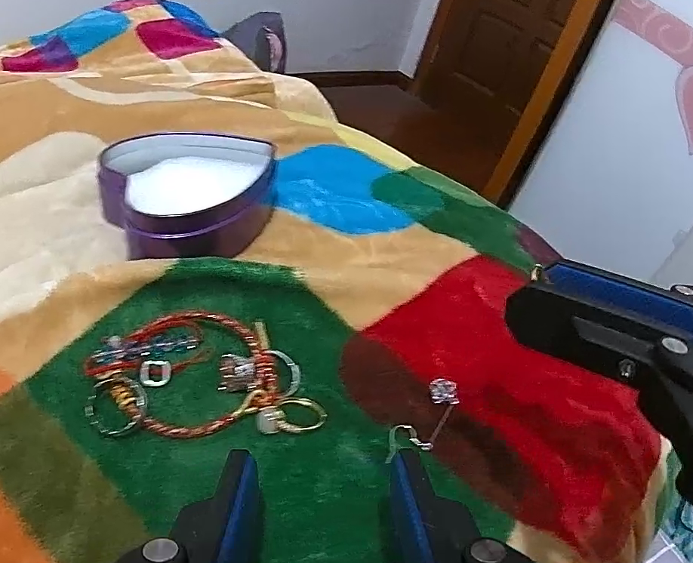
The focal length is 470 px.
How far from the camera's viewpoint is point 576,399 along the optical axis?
20.3 centimetres

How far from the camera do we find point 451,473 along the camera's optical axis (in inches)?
6.24

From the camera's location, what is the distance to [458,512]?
0.09 metres

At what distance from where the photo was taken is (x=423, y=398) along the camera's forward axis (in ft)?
0.60

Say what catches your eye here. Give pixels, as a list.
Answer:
- tin (189, 204)

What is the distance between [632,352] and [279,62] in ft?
4.90

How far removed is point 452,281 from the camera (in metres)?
0.23

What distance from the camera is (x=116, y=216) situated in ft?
0.74

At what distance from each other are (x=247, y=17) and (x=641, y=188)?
4.489ft

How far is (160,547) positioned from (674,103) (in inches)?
46.19

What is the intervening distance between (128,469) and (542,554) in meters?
0.15

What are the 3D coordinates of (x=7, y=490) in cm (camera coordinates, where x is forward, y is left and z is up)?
(10.3, 10.4, -6.0)

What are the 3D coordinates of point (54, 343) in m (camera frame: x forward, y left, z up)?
(0.162, 0.119, -0.022)

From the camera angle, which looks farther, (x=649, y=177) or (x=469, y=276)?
(x=649, y=177)

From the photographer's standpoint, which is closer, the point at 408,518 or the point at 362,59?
the point at 408,518

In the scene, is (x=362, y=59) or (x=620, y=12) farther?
(x=362, y=59)

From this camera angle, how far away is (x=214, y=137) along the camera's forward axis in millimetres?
261

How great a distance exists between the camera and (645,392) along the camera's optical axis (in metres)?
0.09
